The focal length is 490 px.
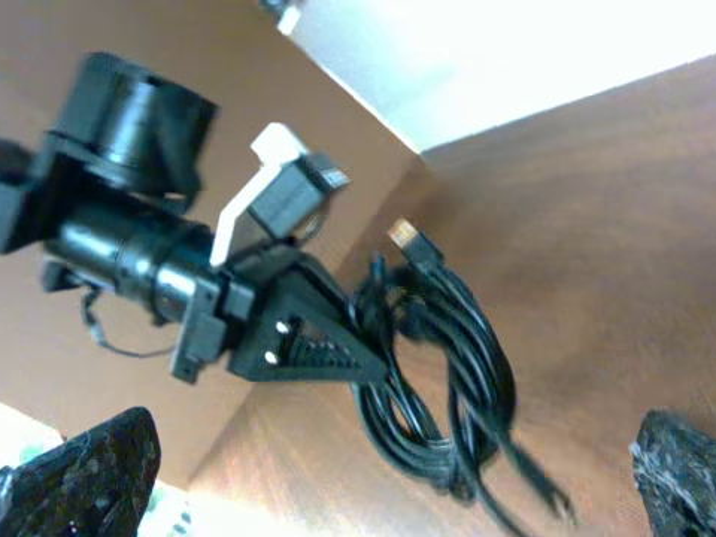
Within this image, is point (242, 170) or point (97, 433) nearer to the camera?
point (97, 433)

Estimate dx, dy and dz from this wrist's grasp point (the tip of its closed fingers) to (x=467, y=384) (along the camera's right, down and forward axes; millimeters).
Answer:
(45, 20, 132)

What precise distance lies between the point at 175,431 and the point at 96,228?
76.0 centimetres

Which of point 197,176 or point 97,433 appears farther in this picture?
point 197,176

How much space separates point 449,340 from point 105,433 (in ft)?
0.576

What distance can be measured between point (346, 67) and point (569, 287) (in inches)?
26.99

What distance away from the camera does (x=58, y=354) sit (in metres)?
0.869

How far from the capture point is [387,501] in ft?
1.464

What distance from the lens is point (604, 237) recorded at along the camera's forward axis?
42.5cm

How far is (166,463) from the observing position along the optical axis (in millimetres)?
930

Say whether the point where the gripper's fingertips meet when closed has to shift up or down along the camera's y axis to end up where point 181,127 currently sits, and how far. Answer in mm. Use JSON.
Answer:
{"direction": "up", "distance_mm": 112}

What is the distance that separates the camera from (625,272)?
37.9cm

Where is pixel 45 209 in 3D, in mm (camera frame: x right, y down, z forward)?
(-166, -31, 271)

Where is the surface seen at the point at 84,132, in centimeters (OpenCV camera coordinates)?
(-14.4, -7.2, 26.7)

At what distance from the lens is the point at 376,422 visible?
0.910 ft

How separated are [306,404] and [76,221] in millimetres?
502

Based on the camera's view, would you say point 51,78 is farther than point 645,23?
Yes

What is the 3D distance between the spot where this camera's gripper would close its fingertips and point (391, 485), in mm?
401

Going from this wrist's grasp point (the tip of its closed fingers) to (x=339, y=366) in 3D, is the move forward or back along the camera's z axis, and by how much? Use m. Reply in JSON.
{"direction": "forward", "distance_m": 0.181}

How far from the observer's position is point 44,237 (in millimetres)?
277

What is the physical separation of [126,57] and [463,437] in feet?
2.974

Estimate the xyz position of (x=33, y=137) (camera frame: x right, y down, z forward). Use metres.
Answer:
(-0.533, -0.216, 0.838)

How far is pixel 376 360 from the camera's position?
270 millimetres

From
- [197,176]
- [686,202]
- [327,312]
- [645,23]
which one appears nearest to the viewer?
[327,312]

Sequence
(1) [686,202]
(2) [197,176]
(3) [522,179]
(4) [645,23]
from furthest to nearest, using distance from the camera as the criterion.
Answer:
(3) [522,179], (4) [645,23], (1) [686,202], (2) [197,176]

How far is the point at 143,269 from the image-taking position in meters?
0.267

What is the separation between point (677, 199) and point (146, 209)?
39.9cm
